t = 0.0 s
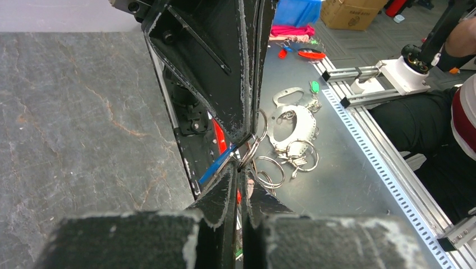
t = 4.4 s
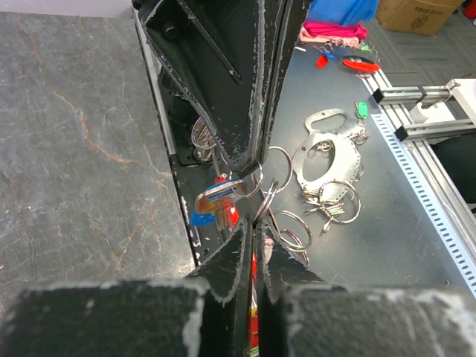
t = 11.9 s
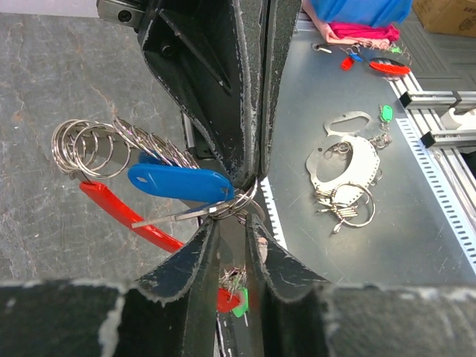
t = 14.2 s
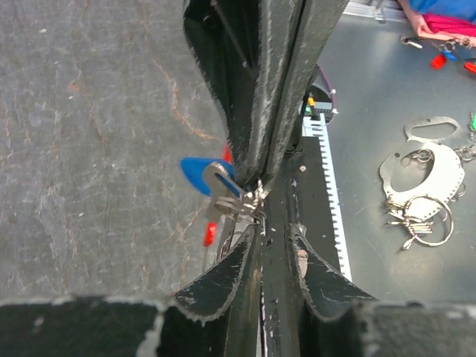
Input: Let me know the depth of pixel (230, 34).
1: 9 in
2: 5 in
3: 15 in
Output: 2
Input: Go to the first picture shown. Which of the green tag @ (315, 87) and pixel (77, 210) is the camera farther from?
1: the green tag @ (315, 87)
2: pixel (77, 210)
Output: 1
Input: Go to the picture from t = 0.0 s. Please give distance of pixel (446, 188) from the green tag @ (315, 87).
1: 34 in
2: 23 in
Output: 2
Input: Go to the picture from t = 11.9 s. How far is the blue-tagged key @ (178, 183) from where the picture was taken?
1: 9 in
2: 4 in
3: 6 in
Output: 3
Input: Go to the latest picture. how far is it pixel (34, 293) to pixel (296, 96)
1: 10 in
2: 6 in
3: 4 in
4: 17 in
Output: 4
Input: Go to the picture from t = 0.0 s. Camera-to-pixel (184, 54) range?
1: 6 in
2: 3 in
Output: 1
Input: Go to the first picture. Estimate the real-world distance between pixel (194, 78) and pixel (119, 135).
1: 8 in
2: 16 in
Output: 2
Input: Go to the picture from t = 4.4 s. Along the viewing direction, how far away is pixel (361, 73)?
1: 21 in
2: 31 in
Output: 2
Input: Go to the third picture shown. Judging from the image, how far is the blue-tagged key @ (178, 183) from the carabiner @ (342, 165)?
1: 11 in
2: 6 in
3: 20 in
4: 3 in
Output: 3
